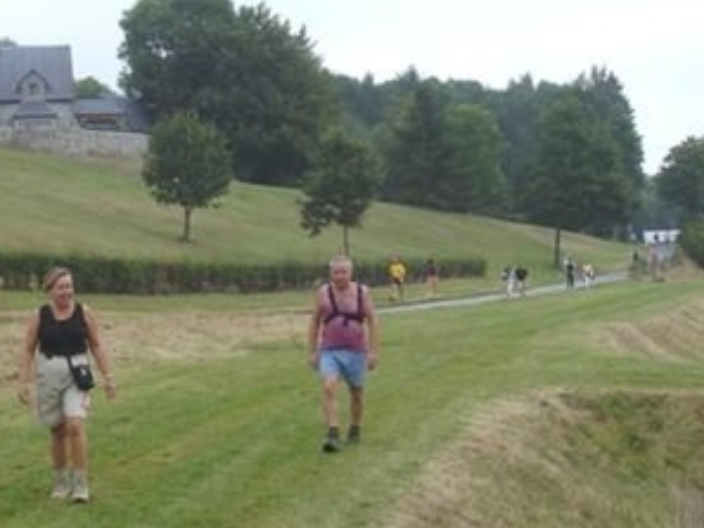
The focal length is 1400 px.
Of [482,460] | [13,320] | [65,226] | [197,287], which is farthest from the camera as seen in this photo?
[65,226]

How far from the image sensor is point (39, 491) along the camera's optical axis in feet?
38.0

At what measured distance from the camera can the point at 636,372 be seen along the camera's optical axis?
73.9ft

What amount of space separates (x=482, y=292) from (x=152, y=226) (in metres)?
17.2

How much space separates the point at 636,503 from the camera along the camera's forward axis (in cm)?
1668

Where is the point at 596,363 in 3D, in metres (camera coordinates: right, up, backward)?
(4.17, -1.70, -23.97)

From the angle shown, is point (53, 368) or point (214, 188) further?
point (214, 188)

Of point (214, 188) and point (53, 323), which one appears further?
point (214, 188)

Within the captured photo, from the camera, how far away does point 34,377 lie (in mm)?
11456

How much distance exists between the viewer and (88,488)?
11.6m

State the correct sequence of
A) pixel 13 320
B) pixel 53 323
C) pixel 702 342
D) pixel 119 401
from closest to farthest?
pixel 53 323 < pixel 119 401 < pixel 13 320 < pixel 702 342

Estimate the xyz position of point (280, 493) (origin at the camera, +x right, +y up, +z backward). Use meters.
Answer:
(-0.60, -1.95, -11.87)

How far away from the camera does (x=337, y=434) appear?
14.5 meters

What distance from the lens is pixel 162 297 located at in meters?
41.5

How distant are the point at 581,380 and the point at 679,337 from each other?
16.8m

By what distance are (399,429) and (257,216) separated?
2441 inches

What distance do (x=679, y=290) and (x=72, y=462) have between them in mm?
47499

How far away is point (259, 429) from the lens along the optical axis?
1542cm

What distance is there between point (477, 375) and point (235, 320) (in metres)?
11.8

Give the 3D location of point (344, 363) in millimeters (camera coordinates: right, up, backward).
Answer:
(-71, -990, -13895)

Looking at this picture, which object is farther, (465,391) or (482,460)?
(465,391)

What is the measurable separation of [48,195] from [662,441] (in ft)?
176

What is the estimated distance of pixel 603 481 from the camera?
17191 mm
